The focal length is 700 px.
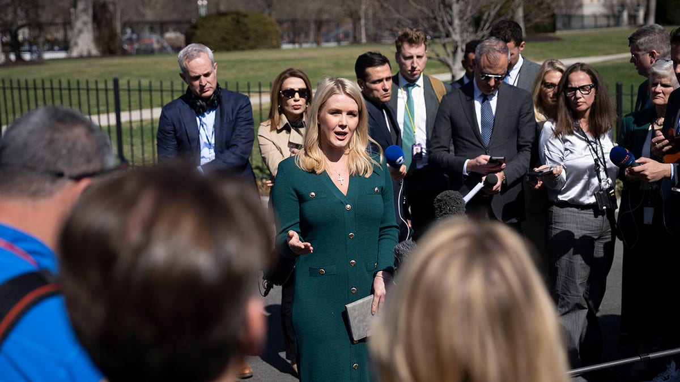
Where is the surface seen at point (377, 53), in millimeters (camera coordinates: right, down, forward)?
(301, -1117, 5688)

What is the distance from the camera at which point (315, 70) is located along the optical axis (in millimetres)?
23891

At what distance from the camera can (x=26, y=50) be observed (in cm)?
4666

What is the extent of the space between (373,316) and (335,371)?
355 millimetres

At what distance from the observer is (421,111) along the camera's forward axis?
19.4 ft

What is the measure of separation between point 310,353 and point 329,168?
1.00m

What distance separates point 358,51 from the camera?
31.7 metres

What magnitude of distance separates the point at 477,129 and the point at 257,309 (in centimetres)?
411

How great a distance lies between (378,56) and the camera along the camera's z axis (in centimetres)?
555

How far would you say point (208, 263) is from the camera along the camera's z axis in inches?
48.0

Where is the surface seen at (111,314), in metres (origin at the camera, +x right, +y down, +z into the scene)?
(-0.41, 0.22, 1.24)

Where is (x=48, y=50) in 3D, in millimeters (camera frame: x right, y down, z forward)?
(-19816, -9552, 47656)

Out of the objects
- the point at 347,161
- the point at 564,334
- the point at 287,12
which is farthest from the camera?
the point at 287,12

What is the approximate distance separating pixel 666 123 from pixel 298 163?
2435 mm

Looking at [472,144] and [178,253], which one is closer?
[178,253]

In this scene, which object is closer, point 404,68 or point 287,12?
point 404,68

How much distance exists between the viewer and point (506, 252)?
1321mm

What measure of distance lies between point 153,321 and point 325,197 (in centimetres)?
250

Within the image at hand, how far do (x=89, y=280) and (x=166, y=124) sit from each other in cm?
444

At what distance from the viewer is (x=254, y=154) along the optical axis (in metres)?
13.0

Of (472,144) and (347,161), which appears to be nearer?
(347,161)

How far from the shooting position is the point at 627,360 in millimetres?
3271

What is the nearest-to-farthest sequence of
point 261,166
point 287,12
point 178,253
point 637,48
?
point 178,253, point 637,48, point 261,166, point 287,12
